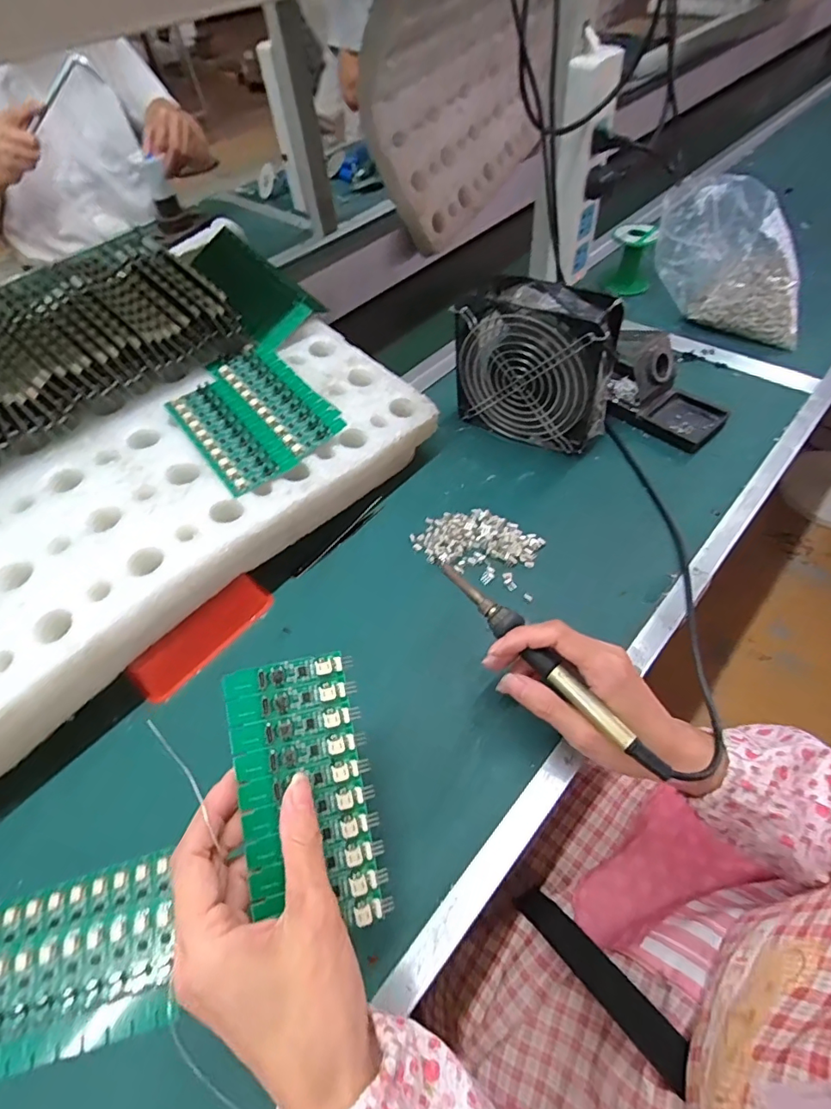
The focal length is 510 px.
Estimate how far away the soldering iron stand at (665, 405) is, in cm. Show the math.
Edges: (615, 363), (728, 418)
Real span across the line of sight ≈ 13.8 cm
Span in the image = √((728 − 615)² + (418 − 363)²) = 126 px
Depth = focal length × real span / span in the image = 510 × 13.8 / 126 = 55.9 cm
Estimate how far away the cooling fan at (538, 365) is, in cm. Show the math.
Edges: (538, 280), (538, 446)
Real span across the line of sight ≈ 17.2 cm
Span in the image = 446 − 280 = 166 px
Depth = focal length × real span / span in the image = 510 × 17.2 / 166 = 52.8 cm
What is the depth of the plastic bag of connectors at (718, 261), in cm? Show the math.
Edges: (728, 172), (728, 334)
Real span across the line of sight ≈ 20.2 cm
Span in the image = 334 − 172 = 162 px
Depth = focal length × real span / span in the image = 510 × 20.2 / 162 = 63.6 cm
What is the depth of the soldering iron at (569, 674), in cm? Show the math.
Edges: (442, 571), (724, 742)
Real span across the line of sight ≈ 22.1 cm
Span in the image = √((724 − 442)² + (742 − 571)²) = 330 px
Depth = focal length × real span / span in the image = 510 × 22.1 / 330 = 34.2 cm
